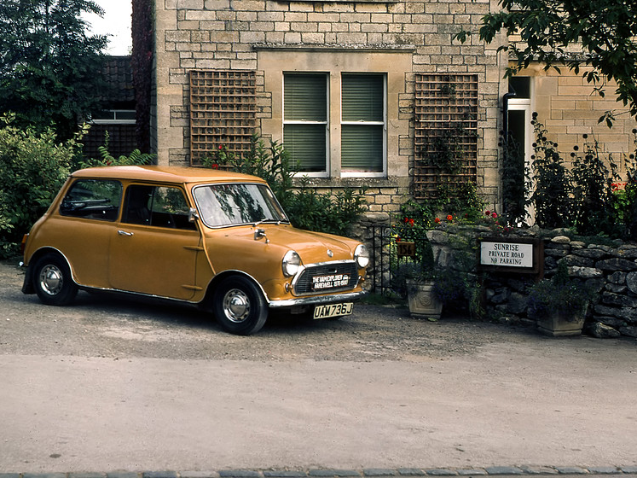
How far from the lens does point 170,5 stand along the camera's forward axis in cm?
1582

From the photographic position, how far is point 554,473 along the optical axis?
18.7 feet

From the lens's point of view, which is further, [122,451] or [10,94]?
[10,94]

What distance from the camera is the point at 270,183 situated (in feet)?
45.1

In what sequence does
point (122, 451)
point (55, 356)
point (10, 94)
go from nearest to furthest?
point (122, 451) < point (55, 356) < point (10, 94)

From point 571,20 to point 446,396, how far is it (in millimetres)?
5410

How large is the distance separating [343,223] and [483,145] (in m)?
4.26

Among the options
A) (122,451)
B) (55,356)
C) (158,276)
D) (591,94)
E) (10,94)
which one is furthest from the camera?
(10,94)

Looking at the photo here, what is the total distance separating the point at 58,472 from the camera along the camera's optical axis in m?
5.43

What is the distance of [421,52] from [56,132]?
7.89m

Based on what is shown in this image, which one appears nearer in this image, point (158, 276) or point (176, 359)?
point (176, 359)

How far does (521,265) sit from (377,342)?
88.7 inches

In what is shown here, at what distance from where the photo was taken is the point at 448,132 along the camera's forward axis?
16521mm

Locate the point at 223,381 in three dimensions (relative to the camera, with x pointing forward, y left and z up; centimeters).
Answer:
(772, 78, -117)

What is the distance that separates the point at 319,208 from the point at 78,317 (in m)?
4.50

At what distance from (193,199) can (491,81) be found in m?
8.30

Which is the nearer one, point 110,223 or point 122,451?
point 122,451

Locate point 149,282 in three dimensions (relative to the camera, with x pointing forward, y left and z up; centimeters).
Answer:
(1014, 182, -47)

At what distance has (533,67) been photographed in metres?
17.3

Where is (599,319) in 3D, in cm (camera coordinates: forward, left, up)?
(1055, -316, -91)

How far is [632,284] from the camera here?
33.8 feet

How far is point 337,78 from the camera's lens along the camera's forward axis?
16266mm

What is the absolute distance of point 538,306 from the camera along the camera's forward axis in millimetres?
10498
